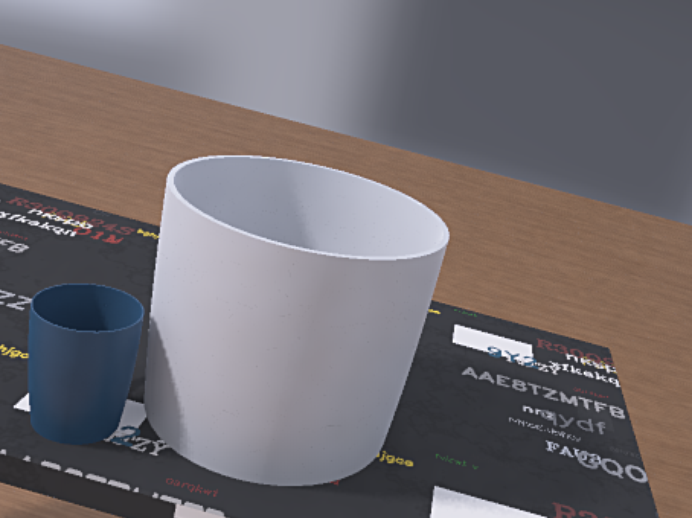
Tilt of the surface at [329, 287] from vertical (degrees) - 0 degrees
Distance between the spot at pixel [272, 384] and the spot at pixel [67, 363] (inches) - 5.9 inches
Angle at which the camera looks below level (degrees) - 21 degrees
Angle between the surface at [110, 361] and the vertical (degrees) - 2 degrees
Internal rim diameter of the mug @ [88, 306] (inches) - 3.1 inches
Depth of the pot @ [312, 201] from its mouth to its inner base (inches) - 7.8 inches
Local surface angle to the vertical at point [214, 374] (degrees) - 2 degrees
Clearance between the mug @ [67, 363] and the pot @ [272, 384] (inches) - 0.4 inches
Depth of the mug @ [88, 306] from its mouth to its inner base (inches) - 3.9 inches
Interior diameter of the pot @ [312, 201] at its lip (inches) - 8.7 inches
